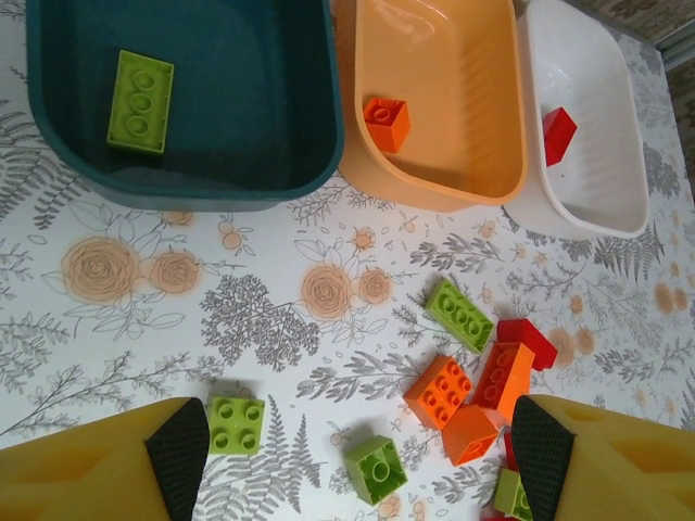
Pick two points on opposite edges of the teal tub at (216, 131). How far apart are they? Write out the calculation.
True span ≈ 16.4 cm
Edges: (29, 105), (340, 105)
Apparent span = 340 - 29 = 311 px
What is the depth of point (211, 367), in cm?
26.8
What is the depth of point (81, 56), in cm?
26.1
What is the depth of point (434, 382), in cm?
32.2
